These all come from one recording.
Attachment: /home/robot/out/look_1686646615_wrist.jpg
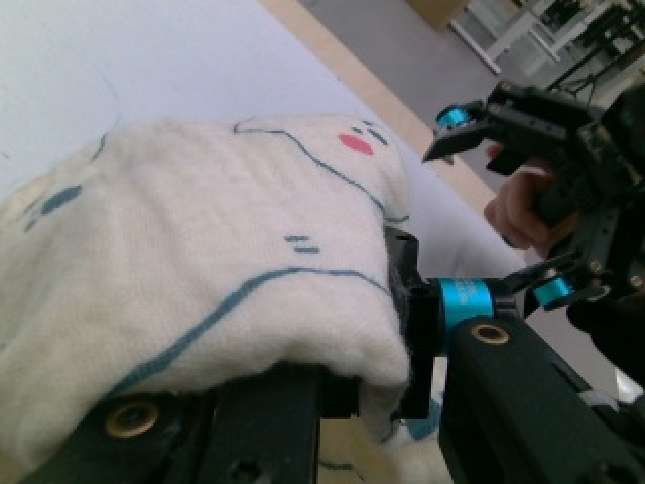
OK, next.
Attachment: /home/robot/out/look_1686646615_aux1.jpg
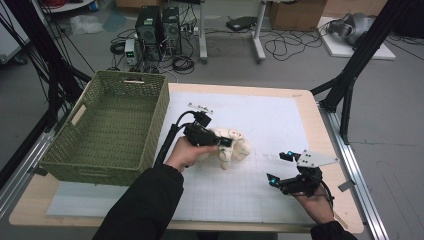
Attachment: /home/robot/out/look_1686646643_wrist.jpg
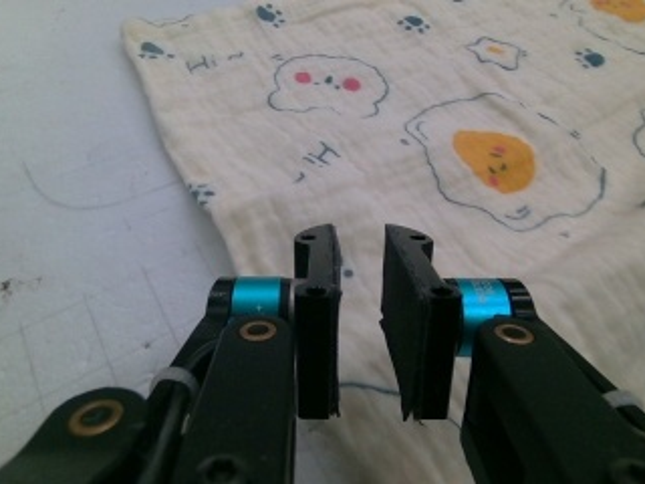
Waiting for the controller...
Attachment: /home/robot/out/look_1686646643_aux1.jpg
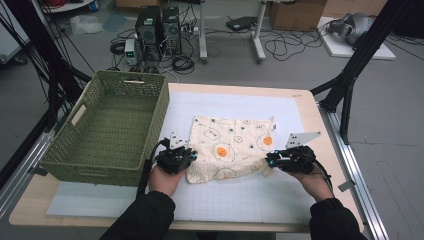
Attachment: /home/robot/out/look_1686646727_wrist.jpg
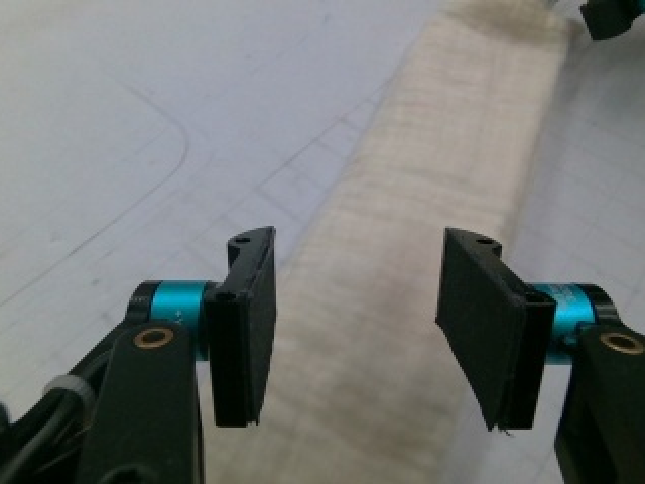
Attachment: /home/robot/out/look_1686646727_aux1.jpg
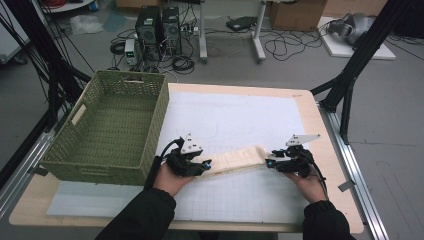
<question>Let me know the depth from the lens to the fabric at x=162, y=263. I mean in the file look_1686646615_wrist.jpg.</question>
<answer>0.065 m</answer>
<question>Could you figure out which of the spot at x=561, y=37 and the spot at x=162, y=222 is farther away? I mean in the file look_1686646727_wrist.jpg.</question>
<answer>the spot at x=561, y=37</answer>
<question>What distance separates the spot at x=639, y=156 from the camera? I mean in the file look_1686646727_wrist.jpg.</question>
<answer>0.206 m</answer>
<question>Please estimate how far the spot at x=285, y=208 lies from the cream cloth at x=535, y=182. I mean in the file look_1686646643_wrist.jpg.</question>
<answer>0.108 m</answer>
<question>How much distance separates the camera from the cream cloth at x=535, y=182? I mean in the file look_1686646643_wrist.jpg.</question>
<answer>0.187 m</answer>
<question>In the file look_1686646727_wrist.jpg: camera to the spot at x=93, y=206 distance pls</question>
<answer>0.185 m</answer>
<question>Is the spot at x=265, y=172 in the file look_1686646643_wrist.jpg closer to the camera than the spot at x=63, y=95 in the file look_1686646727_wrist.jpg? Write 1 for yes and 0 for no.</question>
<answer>1</answer>
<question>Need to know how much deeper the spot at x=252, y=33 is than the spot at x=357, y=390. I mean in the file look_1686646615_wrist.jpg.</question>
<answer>0.271 m</answer>
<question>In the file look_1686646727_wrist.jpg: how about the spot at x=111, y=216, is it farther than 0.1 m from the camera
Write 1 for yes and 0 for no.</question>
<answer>1</answer>
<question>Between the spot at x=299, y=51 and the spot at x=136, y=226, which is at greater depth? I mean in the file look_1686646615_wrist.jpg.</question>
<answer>the spot at x=299, y=51</answer>
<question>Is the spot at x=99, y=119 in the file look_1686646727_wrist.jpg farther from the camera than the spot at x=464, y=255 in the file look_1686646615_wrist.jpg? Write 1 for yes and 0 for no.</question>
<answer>0</answer>
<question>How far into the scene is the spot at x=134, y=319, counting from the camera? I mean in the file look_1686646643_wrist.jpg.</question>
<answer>0.139 m</answer>
